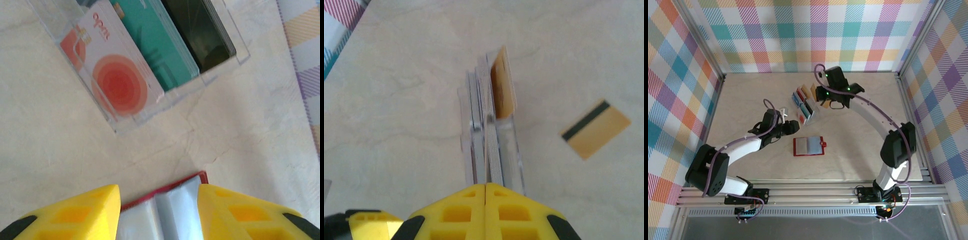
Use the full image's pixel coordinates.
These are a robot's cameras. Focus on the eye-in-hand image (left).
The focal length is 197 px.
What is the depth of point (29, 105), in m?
0.150
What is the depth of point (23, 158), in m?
0.140
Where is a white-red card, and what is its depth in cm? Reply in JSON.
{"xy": [115, 75], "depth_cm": 16.0}
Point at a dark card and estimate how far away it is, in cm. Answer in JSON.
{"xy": [205, 35], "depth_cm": 15.0}
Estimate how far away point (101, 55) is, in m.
0.158
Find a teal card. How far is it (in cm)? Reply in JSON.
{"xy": [160, 50], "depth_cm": 15.3}
